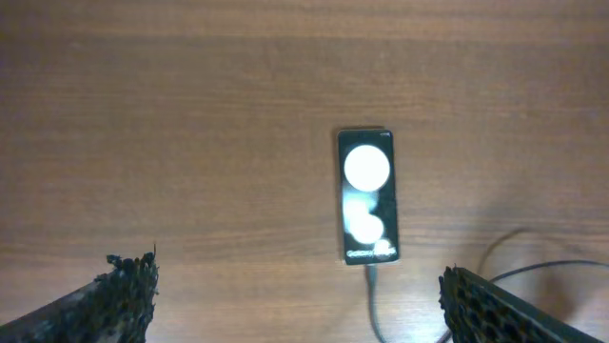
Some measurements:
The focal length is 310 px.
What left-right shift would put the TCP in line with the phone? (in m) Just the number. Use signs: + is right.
+0.079
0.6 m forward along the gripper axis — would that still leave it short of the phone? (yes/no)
no
